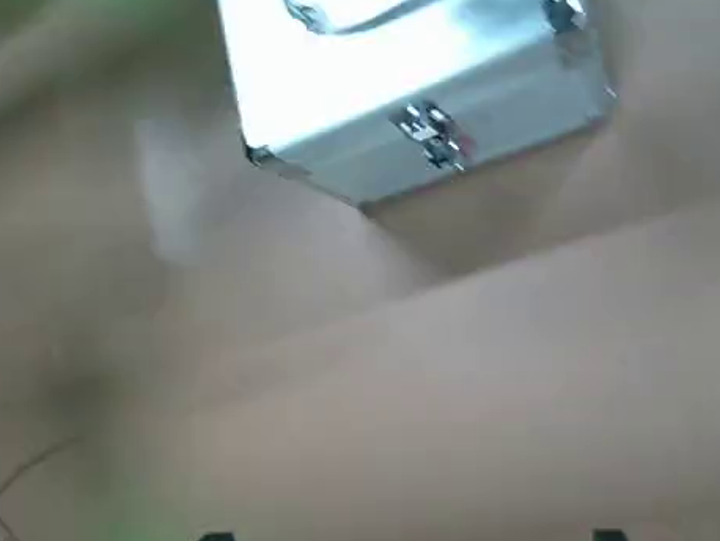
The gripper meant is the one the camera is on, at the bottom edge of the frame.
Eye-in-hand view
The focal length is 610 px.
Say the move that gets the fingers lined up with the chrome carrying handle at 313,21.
I'd say 8.6 centimeters to the left and 22.7 centimeters up.

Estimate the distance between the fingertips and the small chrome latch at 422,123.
My estimate: 32.7 centimeters.

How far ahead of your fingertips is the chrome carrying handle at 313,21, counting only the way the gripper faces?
I'd say 27.8 centimeters.

